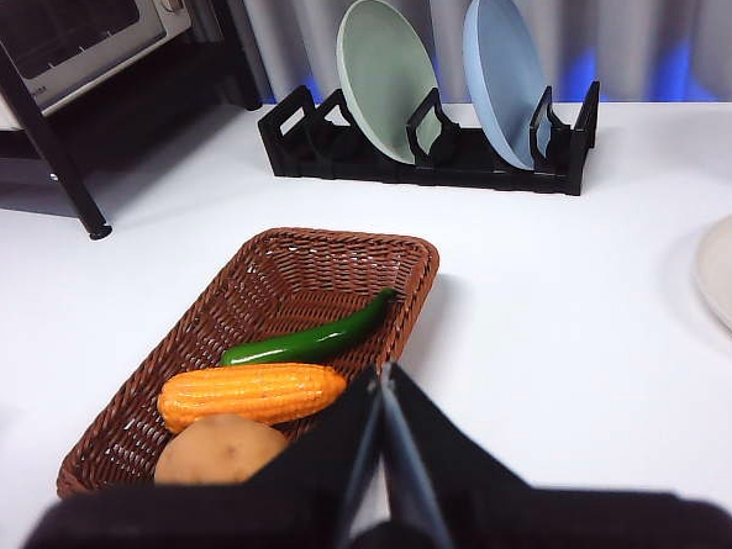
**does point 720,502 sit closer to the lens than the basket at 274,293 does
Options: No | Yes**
Yes

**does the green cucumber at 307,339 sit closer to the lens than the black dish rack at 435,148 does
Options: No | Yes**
Yes

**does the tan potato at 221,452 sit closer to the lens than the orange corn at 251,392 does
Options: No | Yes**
Yes

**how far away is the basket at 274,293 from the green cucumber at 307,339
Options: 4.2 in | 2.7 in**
4.2 in

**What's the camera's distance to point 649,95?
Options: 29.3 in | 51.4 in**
29.3 in

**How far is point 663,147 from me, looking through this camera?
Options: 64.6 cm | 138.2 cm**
64.6 cm

